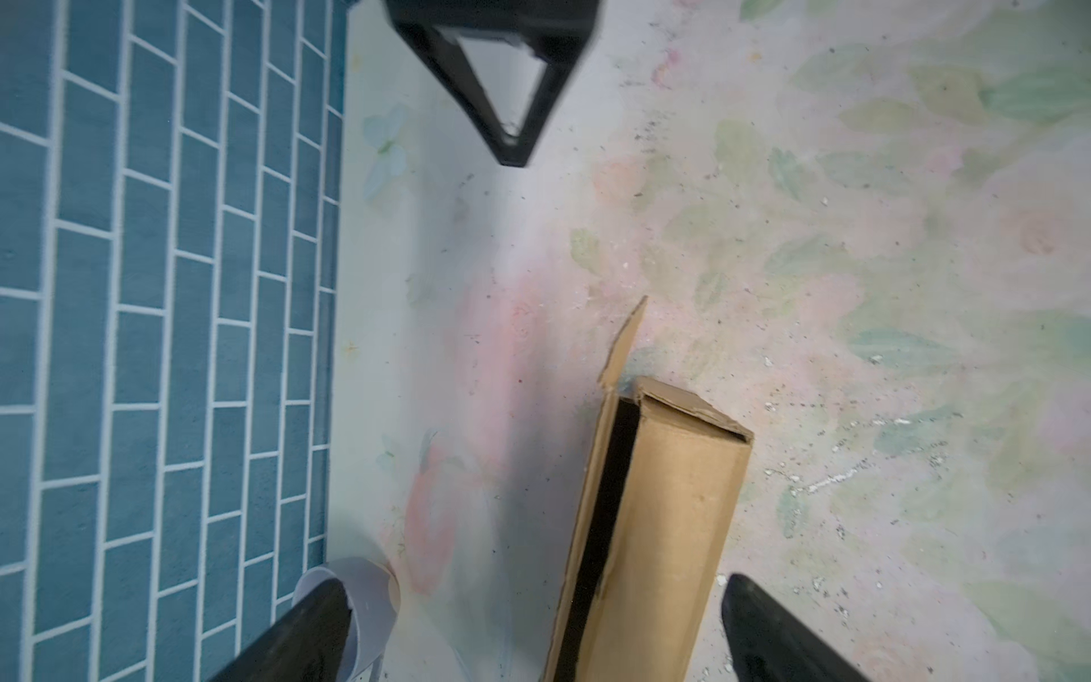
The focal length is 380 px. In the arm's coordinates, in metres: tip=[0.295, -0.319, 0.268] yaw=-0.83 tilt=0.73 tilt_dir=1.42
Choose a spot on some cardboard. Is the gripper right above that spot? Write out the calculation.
Cardboard: pixel (668, 458)
Going straight down, the gripper lands at: (615, 515)
Gap right in the image ≈ 0.021 m
Gap up in the image ≈ 0.023 m
Image right, in the arm's axes = (cos(yaw), sin(yaw)) = (cos(-0.83), sin(-0.83)) = (0.675, -0.738)
Image up, in the arm's axes = (-sin(yaw), cos(yaw)) = (0.738, 0.675)
Move = gap right * image right + gap up * image up = 0.021 * (0.675, -0.738) + 0.023 * (0.738, 0.675) = (0.031, 0.000) m
New position = tip + move = (0.295, -0.319) + (0.031, 0.000) = (0.326, -0.319) m
Length of the move = sqrt(0.031^2 + 0.000^2) = 0.031 m
Lined up (within 0.02 m)? 0.031 >= 0.02, so no
